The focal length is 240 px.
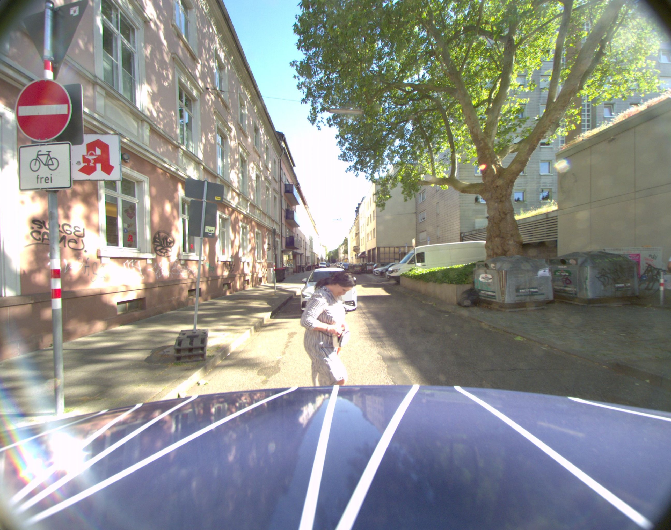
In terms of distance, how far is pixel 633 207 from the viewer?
390 inches

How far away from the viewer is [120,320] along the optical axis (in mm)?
5406

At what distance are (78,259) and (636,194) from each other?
1840cm

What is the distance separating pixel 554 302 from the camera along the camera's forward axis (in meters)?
6.86

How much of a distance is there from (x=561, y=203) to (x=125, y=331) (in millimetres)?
19473

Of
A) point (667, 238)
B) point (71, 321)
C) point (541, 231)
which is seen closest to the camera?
point (71, 321)

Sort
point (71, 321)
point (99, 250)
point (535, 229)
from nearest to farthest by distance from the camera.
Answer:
point (71, 321) < point (99, 250) < point (535, 229)

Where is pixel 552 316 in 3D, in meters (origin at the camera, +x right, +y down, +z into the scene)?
(6.17, 1.39, 6.73)

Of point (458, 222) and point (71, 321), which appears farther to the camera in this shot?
point (458, 222)

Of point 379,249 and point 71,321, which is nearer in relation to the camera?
point 71,321

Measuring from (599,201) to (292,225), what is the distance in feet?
78.5

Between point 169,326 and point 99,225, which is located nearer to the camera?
point 99,225

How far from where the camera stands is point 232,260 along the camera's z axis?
1135cm

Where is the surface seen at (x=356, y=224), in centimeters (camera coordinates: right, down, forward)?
(523, -1178, 6405)

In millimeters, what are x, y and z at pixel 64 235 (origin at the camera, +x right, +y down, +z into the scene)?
(-4874, -583, 4223)

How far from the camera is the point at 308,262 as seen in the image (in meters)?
44.6

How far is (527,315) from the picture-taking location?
273 inches

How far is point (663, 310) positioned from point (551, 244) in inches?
382

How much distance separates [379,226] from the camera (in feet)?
115

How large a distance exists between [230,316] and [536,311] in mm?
9054

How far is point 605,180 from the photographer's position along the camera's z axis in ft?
35.7

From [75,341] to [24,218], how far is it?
2.20m

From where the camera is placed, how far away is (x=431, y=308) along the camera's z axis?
887 centimetres
